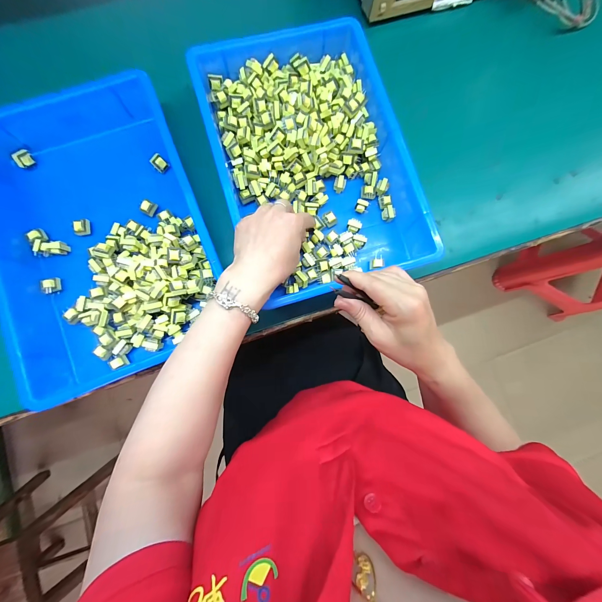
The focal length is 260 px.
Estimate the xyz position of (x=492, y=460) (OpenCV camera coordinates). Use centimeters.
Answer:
(15.1, 12.6, 20.9)

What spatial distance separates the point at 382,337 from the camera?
25.5 cm

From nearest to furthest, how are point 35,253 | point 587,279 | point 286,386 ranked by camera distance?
point 35,253 → point 286,386 → point 587,279

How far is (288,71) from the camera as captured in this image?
388 millimetres

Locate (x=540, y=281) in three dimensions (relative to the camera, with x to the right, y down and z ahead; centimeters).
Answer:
(93.6, -7.8, 103.6)

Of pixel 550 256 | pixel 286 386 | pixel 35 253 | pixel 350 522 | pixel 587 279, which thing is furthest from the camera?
pixel 587 279

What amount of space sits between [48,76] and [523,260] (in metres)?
1.488

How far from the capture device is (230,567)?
6.38 inches

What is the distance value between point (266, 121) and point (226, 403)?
470 millimetres

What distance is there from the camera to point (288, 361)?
535mm

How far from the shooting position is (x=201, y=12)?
2.094 feet

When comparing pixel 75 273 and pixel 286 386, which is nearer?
pixel 75 273

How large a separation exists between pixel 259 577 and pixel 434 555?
0.101 m

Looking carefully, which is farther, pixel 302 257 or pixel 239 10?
pixel 239 10

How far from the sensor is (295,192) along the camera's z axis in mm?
380

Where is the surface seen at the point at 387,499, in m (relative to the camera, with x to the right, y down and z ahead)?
(0.058, 0.133, 0.177)

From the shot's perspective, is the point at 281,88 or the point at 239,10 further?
the point at 239,10

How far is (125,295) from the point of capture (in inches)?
12.92

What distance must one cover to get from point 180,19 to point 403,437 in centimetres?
95.5

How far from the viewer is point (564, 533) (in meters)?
0.156

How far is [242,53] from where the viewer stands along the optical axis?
1.229 ft

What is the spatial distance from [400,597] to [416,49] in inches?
39.11

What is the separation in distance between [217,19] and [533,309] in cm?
148.3
